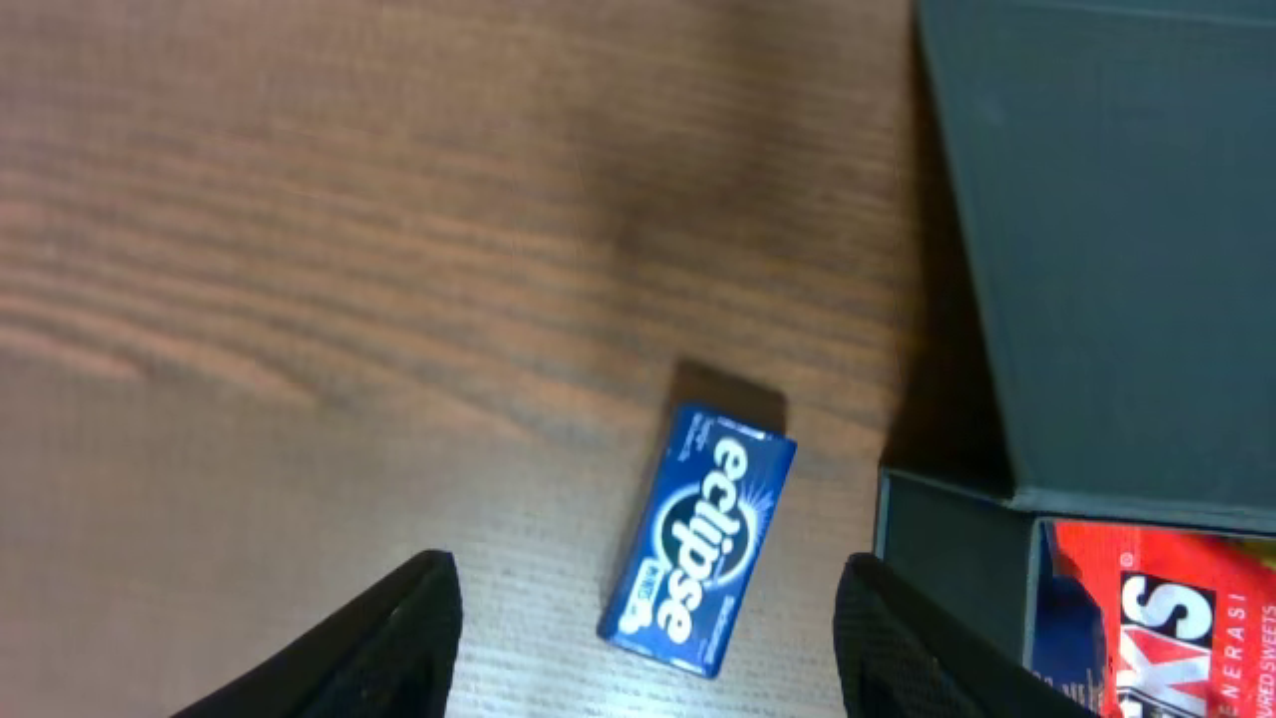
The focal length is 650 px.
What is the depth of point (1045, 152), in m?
0.20
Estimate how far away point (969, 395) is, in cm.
22.1
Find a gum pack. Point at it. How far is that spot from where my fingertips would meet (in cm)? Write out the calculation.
Where the fingertips would meet: pixel (635, 588), depth ≈ 9.5 cm
Gum pack: pixel (698, 543), depth ≈ 19.5 cm
Forward = object depth - fingertip depth = 19.5 - 9.5 = 10.0 cm
Right of the fingertips ≈ 1.8 cm
Down from the fingertips ≈ 2.2 cm
Total distance = √(forward² + right² + down²) = √(10.0² + 1.8² + 2.2²) = 10.4 cm
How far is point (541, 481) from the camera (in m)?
0.22
